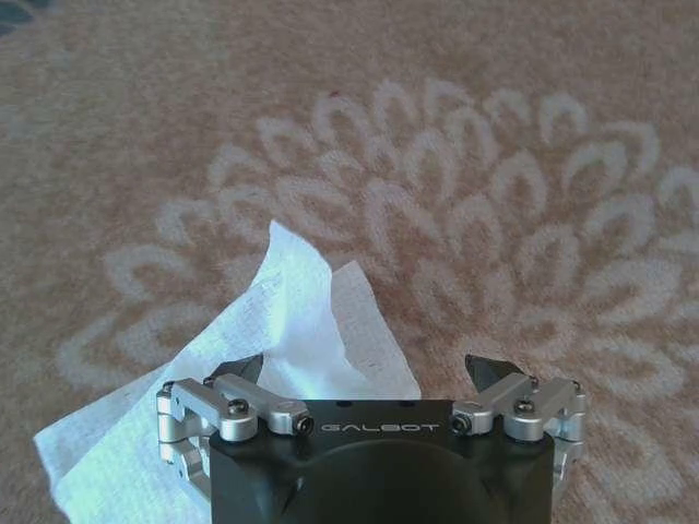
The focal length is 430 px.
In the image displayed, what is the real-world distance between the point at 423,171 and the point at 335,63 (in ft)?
0.394

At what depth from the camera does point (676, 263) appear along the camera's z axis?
26.3cm

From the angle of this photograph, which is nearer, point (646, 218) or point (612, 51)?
point (646, 218)

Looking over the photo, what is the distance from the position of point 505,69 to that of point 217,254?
10.37 inches

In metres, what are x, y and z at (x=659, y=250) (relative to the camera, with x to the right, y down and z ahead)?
(0.198, -0.009, 0.266)

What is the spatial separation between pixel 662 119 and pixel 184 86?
35.7 cm

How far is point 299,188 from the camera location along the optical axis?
0.281 m

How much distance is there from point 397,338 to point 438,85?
7.99 inches

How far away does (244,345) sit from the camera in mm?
217

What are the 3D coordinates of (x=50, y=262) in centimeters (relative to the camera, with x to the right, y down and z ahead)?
(-17.5, -0.1, 25.3)

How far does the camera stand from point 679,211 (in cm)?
28.0

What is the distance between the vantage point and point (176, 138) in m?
0.295

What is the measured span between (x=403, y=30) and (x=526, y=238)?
0.207 metres

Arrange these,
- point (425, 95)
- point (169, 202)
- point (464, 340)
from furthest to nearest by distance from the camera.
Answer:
point (425, 95) > point (169, 202) > point (464, 340)

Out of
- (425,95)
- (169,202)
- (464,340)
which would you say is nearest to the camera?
(464,340)

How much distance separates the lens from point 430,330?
0.789ft

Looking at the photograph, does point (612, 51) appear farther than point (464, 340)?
Yes

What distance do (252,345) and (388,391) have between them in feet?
0.242

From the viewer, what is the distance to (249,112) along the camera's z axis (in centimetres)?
30.7

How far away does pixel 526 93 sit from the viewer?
0.324m

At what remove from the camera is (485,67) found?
336 millimetres

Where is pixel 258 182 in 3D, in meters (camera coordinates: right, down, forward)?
(-0.057, -0.054, 0.282)
